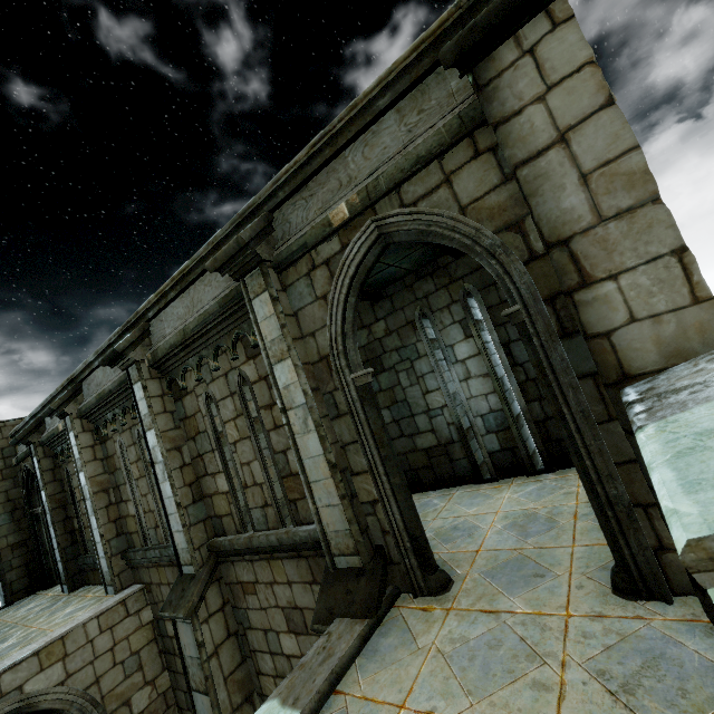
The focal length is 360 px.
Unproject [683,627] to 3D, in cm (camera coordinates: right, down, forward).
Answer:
(225, 186, 246)

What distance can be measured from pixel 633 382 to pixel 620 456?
0.75 metres

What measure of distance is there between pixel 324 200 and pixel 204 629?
6844 millimetres

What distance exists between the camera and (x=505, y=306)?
20.5ft

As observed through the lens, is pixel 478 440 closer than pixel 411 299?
Yes

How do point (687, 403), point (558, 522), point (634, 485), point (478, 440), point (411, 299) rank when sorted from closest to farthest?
point (687, 403) → point (634, 485) → point (558, 522) → point (478, 440) → point (411, 299)

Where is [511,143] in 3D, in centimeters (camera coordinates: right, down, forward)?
(118, -164, 274)

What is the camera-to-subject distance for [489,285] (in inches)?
251

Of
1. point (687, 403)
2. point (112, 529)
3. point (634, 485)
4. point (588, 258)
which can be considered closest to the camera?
point (687, 403)

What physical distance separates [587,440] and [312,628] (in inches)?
139

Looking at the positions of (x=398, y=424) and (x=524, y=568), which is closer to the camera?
(x=524, y=568)

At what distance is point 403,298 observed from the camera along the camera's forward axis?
24.0ft

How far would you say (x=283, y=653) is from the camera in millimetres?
5590

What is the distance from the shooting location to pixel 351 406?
13.6 ft

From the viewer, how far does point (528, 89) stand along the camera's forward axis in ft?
8.68

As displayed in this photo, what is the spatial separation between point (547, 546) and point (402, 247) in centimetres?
441

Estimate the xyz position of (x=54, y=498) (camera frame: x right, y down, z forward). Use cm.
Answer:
(-862, 401, 1016)

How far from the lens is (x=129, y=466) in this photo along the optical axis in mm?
8000

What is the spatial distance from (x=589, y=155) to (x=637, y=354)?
1411mm

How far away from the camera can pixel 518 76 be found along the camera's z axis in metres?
2.68

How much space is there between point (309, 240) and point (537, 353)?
9.14 feet

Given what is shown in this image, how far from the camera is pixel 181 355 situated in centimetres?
627

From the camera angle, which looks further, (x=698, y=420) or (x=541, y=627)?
(x=541, y=627)
